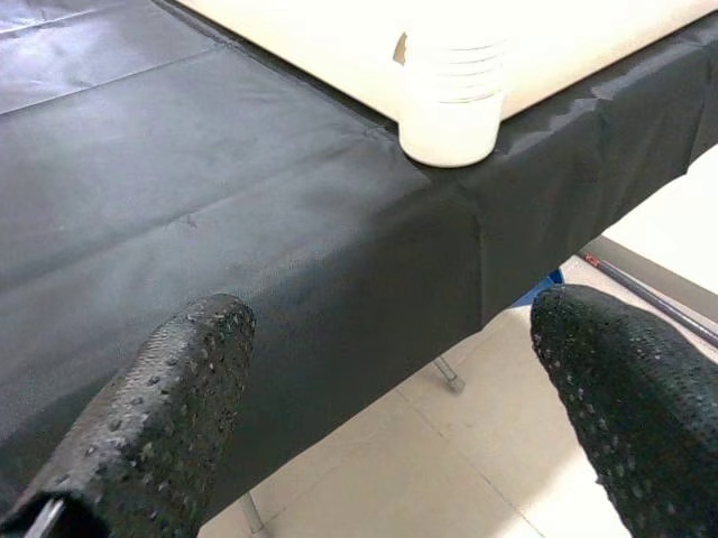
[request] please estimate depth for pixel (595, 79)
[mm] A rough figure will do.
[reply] 332 mm.
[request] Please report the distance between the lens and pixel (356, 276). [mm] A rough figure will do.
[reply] 247 mm.
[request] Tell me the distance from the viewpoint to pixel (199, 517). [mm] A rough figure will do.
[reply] 70 mm.
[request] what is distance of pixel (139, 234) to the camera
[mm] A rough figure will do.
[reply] 246 mm.
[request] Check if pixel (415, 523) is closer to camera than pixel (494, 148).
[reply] Nope.
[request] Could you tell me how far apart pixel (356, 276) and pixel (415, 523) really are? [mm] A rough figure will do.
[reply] 718 mm.
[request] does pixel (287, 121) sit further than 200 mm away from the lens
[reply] Yep.
